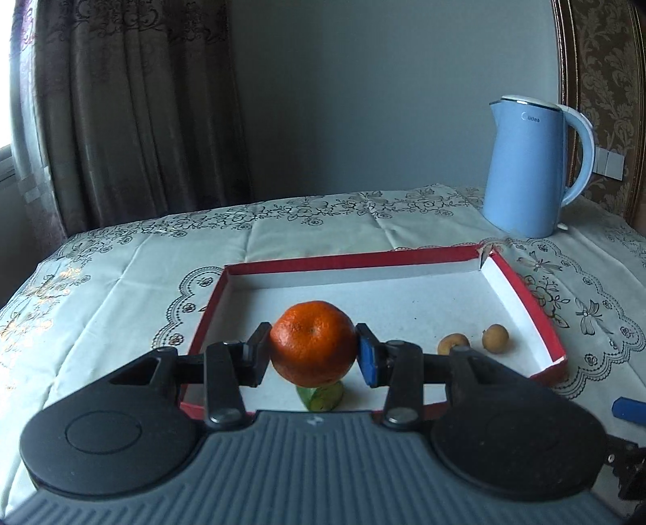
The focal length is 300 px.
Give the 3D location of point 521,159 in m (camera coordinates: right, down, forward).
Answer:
(0.328, -0.155, 0.379)

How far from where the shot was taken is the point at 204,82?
94.7cm

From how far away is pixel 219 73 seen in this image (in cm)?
102.3

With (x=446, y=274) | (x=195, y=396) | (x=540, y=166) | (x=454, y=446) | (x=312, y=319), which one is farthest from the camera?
(x=540, y=166)

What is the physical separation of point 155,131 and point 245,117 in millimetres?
481

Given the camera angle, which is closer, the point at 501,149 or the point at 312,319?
the point at 312,319

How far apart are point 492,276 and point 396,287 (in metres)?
0.120

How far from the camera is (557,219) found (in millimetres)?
403

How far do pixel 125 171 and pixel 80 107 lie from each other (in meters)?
0.240

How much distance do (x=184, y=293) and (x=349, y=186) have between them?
940 mm

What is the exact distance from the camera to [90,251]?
46.1 centimetres

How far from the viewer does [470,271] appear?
0.333 m

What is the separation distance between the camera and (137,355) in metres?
0.259

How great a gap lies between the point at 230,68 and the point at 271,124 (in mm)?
318

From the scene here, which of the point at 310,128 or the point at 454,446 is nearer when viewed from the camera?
the point at 454,446

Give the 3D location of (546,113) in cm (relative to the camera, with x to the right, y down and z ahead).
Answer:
(35.5, -22.0, 32.1)

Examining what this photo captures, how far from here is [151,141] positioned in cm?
75.7

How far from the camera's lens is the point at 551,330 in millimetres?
200

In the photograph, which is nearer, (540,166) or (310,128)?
(540,166)

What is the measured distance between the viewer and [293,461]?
0.155 ft

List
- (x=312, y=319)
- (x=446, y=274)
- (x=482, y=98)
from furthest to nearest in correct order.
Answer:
(x=482, y=98), (x=446, y=274), (x=312, y=319)

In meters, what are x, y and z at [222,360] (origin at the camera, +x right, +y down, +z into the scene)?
(-0.029, 0.032, 0.088)

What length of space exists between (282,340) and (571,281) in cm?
40.6
